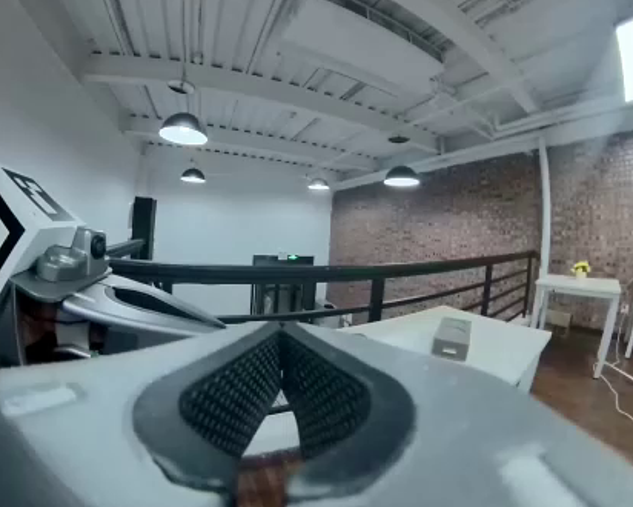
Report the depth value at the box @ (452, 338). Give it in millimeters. 707 mm
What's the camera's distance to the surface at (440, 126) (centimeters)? 324.3 cm
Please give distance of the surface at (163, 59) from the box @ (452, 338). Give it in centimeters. 319.8 cm
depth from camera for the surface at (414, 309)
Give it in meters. 4.207 m
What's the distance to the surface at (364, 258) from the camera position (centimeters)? 565.1 cm
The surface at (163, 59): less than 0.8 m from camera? no
